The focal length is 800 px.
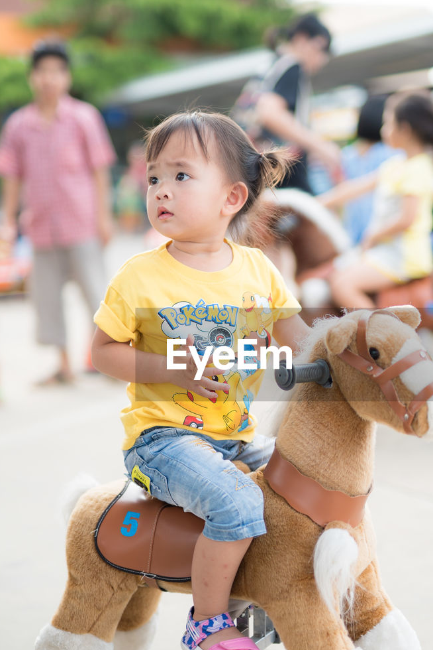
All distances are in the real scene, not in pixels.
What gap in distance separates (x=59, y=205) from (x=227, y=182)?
3.63m

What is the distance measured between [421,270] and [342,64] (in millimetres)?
12397

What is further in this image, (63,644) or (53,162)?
(53,162)

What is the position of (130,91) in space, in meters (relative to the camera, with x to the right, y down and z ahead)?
(-2.44, -6.64, 23.05)

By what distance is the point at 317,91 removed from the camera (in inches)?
733

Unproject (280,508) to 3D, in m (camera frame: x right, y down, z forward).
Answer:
(0.14, 0.40, 1.72)

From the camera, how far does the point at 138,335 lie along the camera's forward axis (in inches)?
73.4

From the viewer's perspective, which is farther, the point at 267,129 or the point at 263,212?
the point at 267,129

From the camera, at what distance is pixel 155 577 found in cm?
178

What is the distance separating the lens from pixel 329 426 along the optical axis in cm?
172

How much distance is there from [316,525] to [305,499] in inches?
2.3

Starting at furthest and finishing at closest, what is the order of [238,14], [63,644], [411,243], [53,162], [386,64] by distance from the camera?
[238,14] → [386,64] → [53,162] → [411,243] → [63,644]

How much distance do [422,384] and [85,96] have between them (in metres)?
23.3

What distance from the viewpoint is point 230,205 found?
1.86m

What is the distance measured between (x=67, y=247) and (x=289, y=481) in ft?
12.8

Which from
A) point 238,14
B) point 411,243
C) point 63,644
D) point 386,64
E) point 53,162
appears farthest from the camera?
point 238,14

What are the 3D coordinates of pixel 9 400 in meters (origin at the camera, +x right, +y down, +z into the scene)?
(-1.37, 0.50, 5.28)

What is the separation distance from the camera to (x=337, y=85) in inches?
711

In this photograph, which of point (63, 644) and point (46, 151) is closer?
point (63, 644)

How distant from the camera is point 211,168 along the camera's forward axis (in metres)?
1.79

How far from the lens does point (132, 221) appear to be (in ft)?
66.8

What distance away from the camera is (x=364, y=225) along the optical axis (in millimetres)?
5759

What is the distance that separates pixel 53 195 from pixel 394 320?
156 inches
